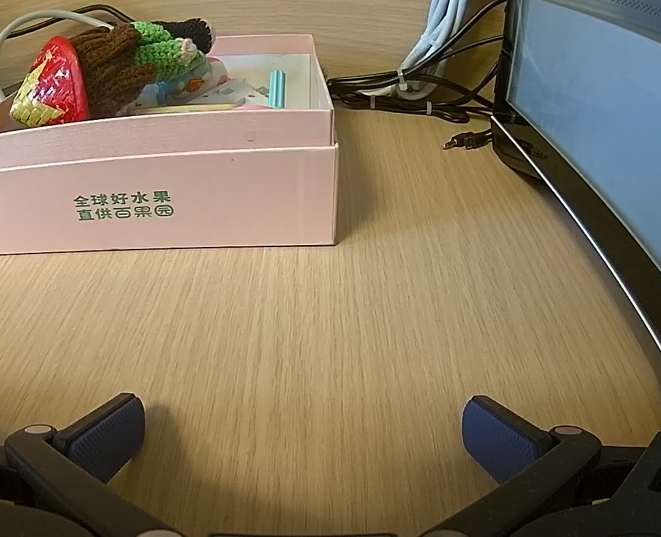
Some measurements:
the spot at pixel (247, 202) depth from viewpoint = 8.6 in
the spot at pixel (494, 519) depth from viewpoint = 2.4 in
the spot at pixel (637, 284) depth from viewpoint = 6.9 in
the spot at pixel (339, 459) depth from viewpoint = 5.7 in
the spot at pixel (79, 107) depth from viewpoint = 8.5 in
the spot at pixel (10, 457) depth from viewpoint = 2.8 in
